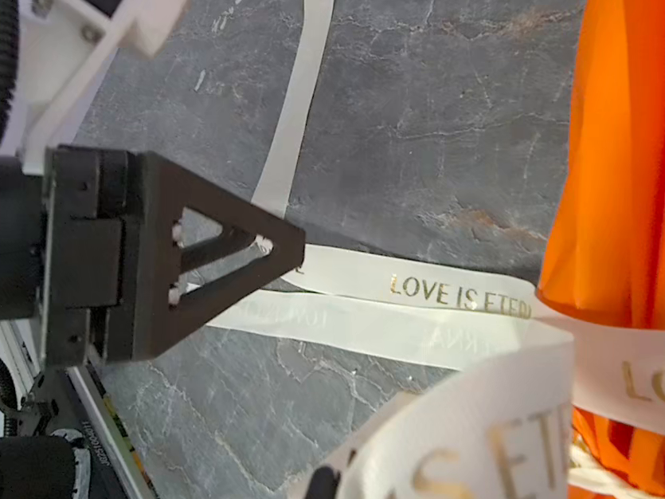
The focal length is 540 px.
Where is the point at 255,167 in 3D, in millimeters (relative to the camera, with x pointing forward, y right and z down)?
(375, -54, -55)

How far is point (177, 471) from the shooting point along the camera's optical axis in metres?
0.36

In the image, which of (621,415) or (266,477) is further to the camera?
(266,477)

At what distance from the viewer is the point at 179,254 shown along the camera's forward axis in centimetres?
19.2

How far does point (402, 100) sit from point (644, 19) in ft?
0.53

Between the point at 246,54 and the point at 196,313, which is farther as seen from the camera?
the point at 246,54

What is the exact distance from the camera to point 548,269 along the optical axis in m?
0.18

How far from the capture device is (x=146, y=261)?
0.588 feet

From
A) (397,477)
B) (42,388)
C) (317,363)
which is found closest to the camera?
(397,477)

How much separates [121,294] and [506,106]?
0.20 meters

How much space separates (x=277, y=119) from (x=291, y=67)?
37 mm

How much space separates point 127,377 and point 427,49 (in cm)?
30.7

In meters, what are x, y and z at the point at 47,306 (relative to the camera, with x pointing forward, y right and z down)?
(0.168, -0.087, 0.015)

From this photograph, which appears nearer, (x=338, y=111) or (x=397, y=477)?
(x=397, y=477)

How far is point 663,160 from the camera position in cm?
14.7

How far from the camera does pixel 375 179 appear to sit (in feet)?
1.01

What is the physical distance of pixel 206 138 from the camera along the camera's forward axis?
41.7cm

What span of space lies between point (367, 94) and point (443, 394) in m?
0.27

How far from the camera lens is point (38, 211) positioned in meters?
0.18

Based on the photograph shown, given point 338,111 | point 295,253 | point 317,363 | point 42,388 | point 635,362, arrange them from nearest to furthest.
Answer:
point 635,362 < point 295,253 < point 317,363 < point 338,111 < point 42,388

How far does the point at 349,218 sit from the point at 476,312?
0.307 ft

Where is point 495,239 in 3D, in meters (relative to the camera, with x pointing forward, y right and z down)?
(0.258, 0.079, -0.006)

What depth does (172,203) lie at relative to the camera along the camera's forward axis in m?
0.18
